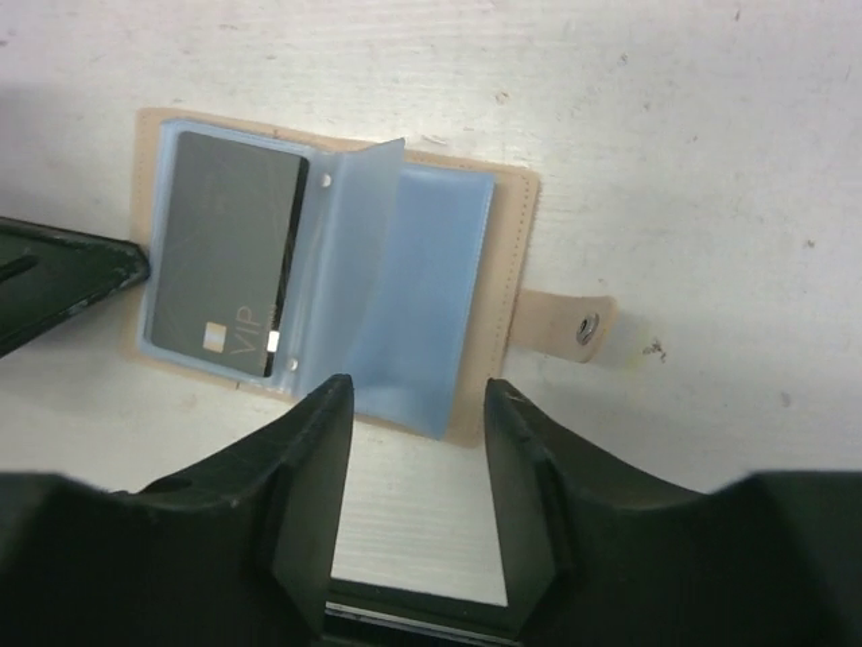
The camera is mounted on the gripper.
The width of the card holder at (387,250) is 12.9 centimeters.
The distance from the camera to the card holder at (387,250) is 19.9 centimeters.
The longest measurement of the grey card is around 8.7 centimeters.
